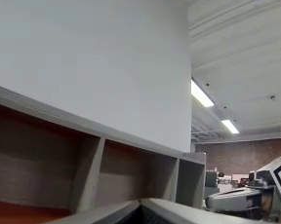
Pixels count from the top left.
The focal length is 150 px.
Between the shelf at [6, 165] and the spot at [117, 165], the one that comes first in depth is the shelf at [6, 165].
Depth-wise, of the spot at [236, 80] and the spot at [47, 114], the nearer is the spot at [47, 114].
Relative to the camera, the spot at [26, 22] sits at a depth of 14.4 inches.
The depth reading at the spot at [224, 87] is 94.7 inches.
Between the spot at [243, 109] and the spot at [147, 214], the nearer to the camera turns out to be the spot at [147, 214].
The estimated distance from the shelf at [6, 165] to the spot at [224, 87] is 112.1 inches.
